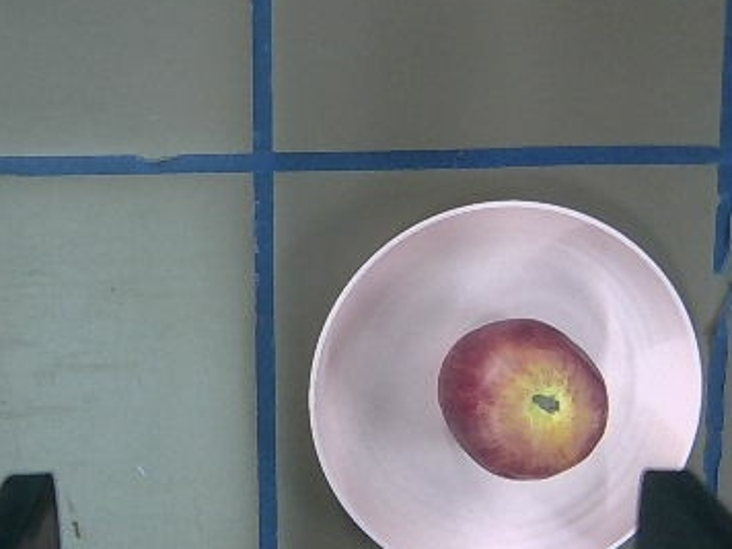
* **the plate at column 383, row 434 sideways correction:** 3.7 cm right
* **the apple offset from gripper (L/R):** 9.4 cm right
* **forward reach from the jaw tips to the plate:** 32.7 cm
* **the apple offset from the fingertips along pointing direction:** 26.5 cm
